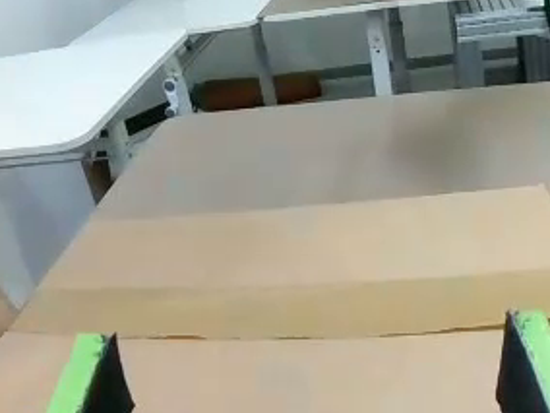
Depth check: which is nearer the camera, point (181, 12) or point (351, 278)? Answer in a sentence.
=> The closer one is point (351, 278).
For this image, determine the depth of point (225, 340). Round it. Answer in a sentence.
=> It's about 0.39 m away.
Looking at this photo, would you say point (231, 396) is nearer to the camera than point (103, 382)?
=> No
Depth reading at point (525, 55)? Round it. Tell me briefly.
=> Approximately 2.10 m.
